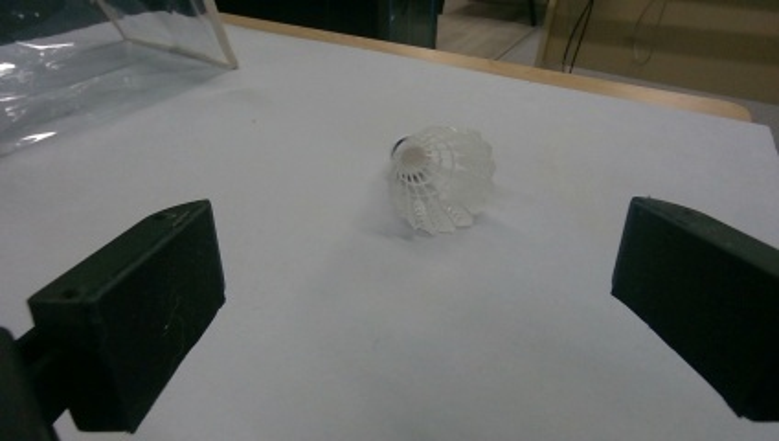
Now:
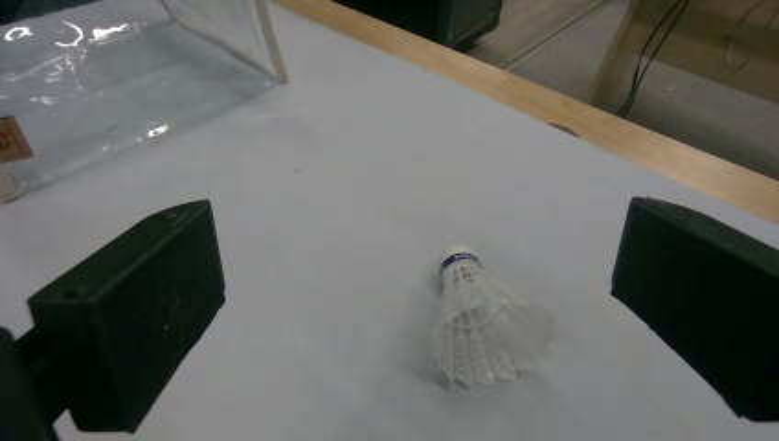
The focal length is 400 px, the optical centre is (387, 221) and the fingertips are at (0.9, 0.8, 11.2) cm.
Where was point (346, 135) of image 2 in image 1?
[297, 94]
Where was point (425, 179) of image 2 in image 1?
[372, 114]
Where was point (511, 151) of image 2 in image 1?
[447, 90]
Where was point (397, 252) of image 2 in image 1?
[352, 160]
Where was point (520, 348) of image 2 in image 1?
[473, 198]
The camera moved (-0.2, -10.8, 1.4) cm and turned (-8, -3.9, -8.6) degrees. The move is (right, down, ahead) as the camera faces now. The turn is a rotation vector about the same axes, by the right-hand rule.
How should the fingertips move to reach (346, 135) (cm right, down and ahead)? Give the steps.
In image 1: (297, 94)
Lens distortion: small
Without the rotation = (297, 94) rotated by (8, 3.9, 8.6) degrees = (346, 20)
Disparity in y = 20 - 135 = -115 px
Pixels from centre = 20 - 221 = -201 px
Depth = (focal length * move down - pixels from centre * move ahead) / disparity = (400 * (-10.8) - (-201) * 1.4) / (-115) = (-4320 - (-281.4)) / (-115) = -4038.6 / (-115) = 35.1 cm
Right of the camera = (x - centre x) * depth / focal length = (346 - 387) * 35.1 / 400 = -3.6 cm
Down from the camera = (y - centre y) * depth / focal length = (135 - 221) * 35.1 / 400 = -7.5 cm
From the fingertips = (right, down, depth) - fingertips = (-3.6, -7.5, 35.1) - (0.9, 0.8, 11.2) = (-4.5, -8.3, 23.9) cm
Is that point where the fingertips would close? no
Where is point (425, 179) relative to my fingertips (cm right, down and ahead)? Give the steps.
In image 1: (372, 114)
Lens distortion: small
Without the rotation = (372, 114) rotated by (8, 3.9, 8.6) degrees = (420, 52)
Disparity in y = 52 - 179 = -127 px
Pixels from centre = 52 - 221 = -169 px
Depth = (focal length * move down - pixels from centre * move ahead) / disparity = (400 * (-10.8) - (-169) * 1.4) / (-127) = (-4320 - (-236.6)) / (-127) = -4083.4 / (-127) = 32.2 cm
Right of the camera = (x - centre x) * depth / focal length = (425 - 387) * 32.2 / 400 = 3.1 cm
Down from the camera = (y - centre y) * depth / focal length = (179 - 221) * 32.2 / 400 = -3.4 cm
From the fingertips = (right, down, depth) - fingertips = (3.1, -3.4, 32.2) - (0.9, 0.8, 11.2) = (2.2, -4.2, 21.0) cm
Is that point where the fingertips would close? no
